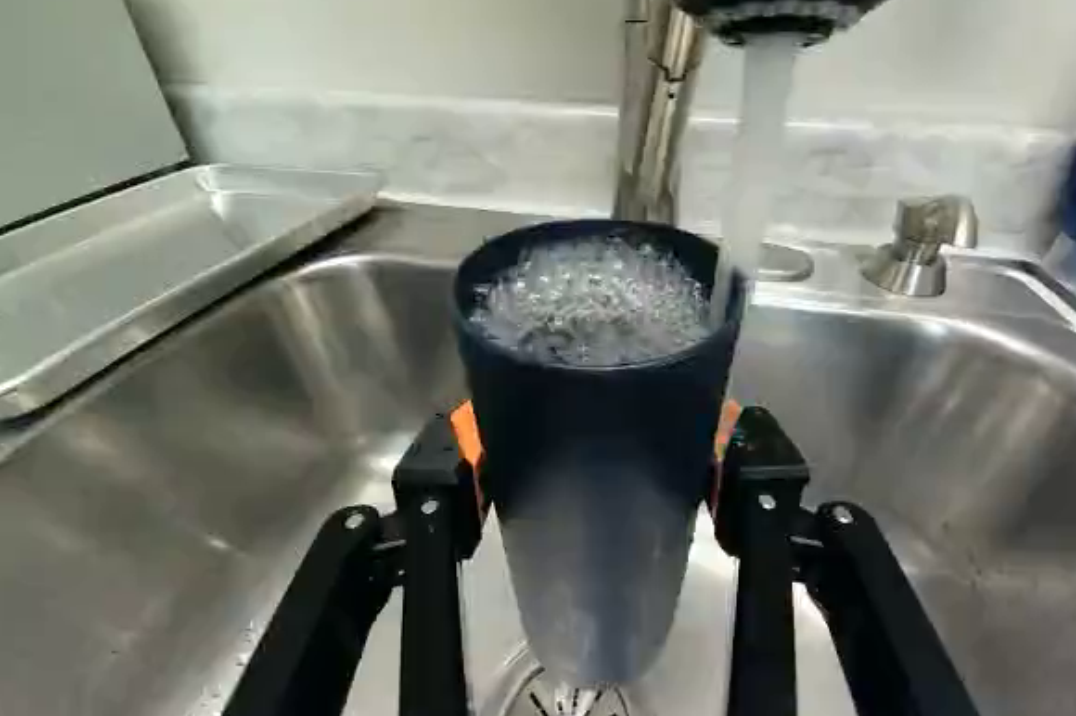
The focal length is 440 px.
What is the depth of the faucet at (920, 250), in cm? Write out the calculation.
Real size ≈ 7.3 cm
Endpoints: (896, 292), (953, 195)
Apparent size = sqrt((953 - 896)^2 + (292 - 195)^2) = 113 px
Distance = focal length * real size / apparent size = 440 * 7.3 / 113 = 28.4 cm
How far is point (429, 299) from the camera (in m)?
0.37
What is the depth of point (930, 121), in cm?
35.3
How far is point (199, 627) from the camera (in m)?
0.28
